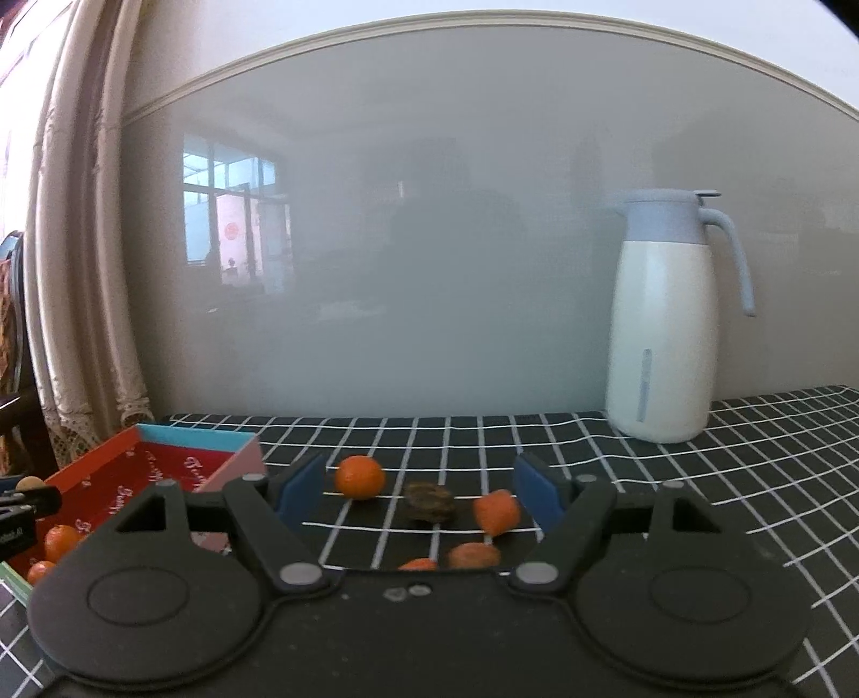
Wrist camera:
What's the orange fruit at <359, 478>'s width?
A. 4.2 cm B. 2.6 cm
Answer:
A
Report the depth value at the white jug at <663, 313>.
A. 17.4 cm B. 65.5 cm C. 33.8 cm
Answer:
C
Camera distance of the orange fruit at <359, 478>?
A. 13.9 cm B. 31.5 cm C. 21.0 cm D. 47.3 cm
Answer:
B
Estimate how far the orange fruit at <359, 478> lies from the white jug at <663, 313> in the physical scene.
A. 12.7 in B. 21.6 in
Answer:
A
